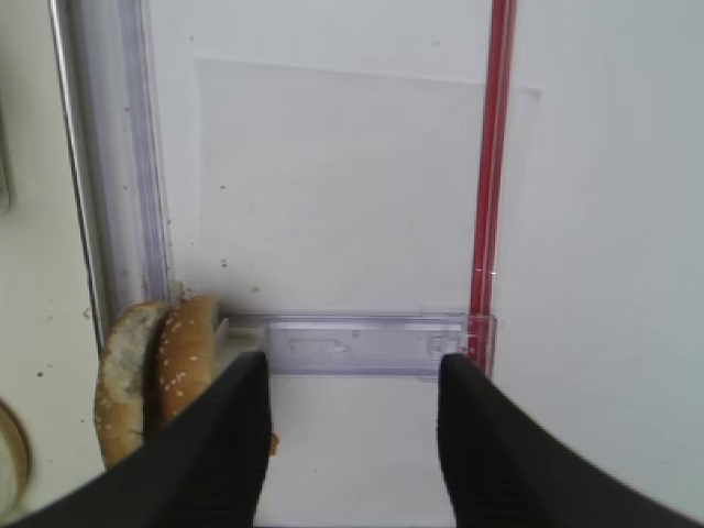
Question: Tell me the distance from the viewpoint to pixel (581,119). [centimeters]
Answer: 24.6 centimeters

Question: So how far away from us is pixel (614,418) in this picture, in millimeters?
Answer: 289 millimeters

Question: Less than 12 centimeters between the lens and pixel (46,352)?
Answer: no

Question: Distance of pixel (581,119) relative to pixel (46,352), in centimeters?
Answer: 29.4 centimeters

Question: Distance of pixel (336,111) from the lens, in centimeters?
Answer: 24.9 centimeters

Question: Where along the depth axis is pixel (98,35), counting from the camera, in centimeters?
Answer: 24.4 centimeters

